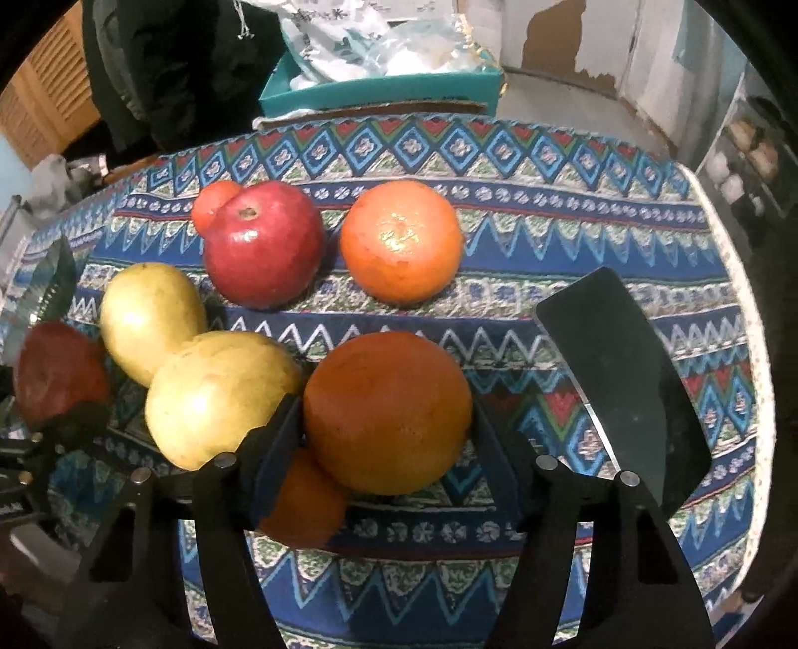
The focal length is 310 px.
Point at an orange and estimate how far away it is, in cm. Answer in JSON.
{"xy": [386, 404], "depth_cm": 9.6}
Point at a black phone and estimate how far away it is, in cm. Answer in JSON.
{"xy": [638, 404], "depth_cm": 12.3}
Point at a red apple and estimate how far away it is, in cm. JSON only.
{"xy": [264, 244], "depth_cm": 13.8}
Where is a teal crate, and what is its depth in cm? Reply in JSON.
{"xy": [461, 86], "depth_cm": 32.5}
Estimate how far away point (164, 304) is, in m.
0.128
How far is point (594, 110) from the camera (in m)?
0.890
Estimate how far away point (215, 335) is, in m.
0.124
